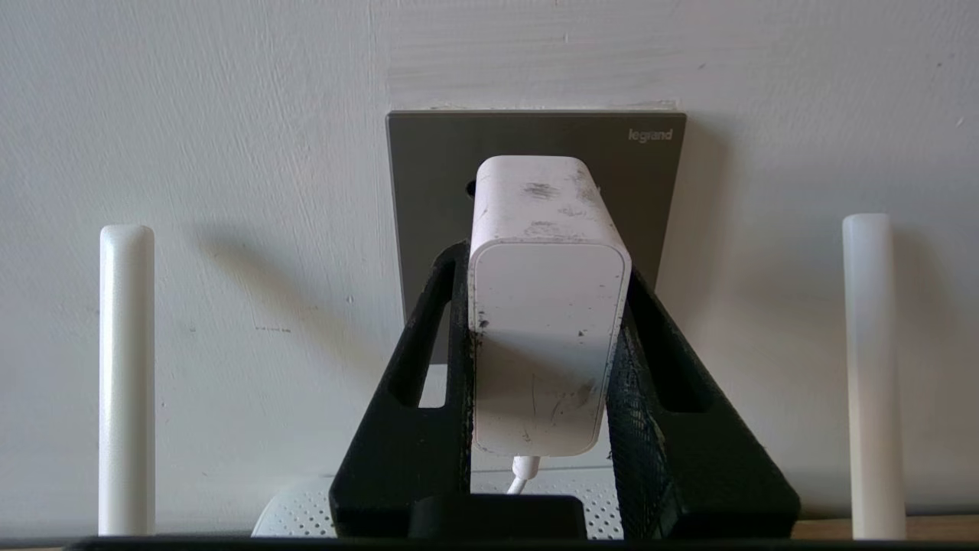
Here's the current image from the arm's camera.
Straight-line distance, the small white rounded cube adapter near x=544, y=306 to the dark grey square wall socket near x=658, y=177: 0.077 m.
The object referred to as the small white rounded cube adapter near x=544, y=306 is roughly 0.074 m long.
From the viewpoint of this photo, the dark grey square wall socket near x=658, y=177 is 0.151 m away.
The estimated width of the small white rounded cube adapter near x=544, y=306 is 0.030 m.
